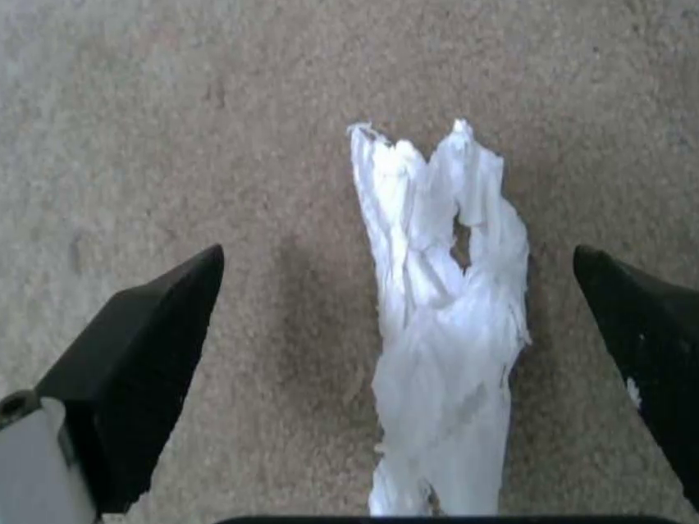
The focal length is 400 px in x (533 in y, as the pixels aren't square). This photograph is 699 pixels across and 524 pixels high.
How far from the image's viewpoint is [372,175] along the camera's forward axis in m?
0.131

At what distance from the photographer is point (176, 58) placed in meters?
0.156

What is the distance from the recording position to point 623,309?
0.094 metres

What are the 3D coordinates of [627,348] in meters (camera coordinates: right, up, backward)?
(0.067, -0.016, -0.093)

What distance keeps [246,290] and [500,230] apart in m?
0.087

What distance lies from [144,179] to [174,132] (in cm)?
1.7

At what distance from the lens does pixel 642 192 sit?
0.421ft

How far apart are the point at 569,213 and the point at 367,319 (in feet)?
0.241

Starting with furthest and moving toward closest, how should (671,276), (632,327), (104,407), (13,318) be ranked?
(13,318) > (671,276) > (632,327) > (104,407)

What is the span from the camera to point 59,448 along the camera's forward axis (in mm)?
64

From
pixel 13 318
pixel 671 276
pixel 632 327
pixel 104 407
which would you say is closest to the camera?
pixel 104 407

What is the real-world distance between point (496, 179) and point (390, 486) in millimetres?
79

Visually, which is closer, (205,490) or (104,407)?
(104,407)

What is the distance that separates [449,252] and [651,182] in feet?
0.233

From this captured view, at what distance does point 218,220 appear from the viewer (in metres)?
0.146

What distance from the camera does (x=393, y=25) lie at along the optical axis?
0.480 feet

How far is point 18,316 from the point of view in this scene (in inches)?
5.93

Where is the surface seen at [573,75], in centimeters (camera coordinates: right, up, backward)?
(7.9, 5.0, -13.6)

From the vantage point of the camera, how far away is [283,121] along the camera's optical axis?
0.483 ft

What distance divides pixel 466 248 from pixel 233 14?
0.112 metres

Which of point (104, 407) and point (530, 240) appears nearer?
point (104, 407)

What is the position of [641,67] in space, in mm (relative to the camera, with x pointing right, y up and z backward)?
(103, 51, -134)

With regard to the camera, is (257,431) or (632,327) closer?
(632,327)
